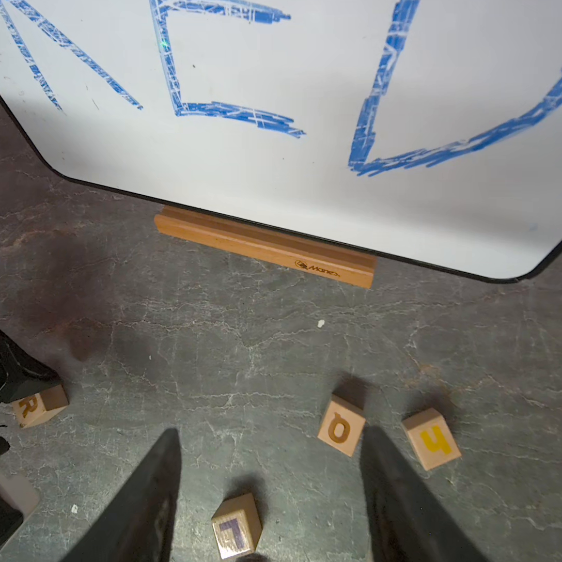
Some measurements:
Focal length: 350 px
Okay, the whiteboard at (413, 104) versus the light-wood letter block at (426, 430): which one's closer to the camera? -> Closer: the whiteboard
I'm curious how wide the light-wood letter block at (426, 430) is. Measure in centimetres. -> About 3.0 centimetres.
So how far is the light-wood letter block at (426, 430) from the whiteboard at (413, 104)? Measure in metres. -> ~0.220 metres
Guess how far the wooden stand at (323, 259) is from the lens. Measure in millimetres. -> 272 millimetres from the camera.
